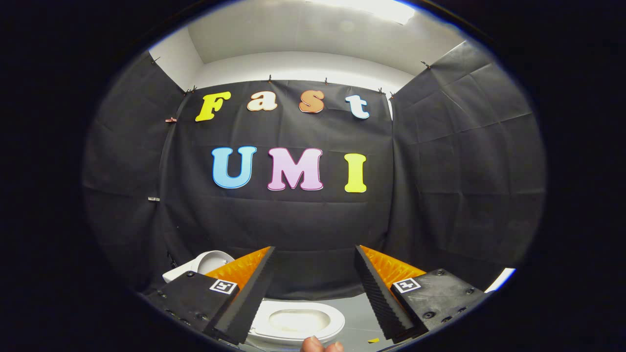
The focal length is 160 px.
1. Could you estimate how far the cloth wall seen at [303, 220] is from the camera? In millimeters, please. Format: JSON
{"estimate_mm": 965}
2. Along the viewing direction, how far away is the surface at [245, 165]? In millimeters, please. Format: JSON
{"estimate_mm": 963}
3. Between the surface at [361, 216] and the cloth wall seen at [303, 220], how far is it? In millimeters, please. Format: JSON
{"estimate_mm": 391}
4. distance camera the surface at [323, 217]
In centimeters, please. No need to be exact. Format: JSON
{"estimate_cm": 99}
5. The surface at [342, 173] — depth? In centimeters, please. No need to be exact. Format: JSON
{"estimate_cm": 105}
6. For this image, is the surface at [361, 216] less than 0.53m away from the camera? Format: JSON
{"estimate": false}
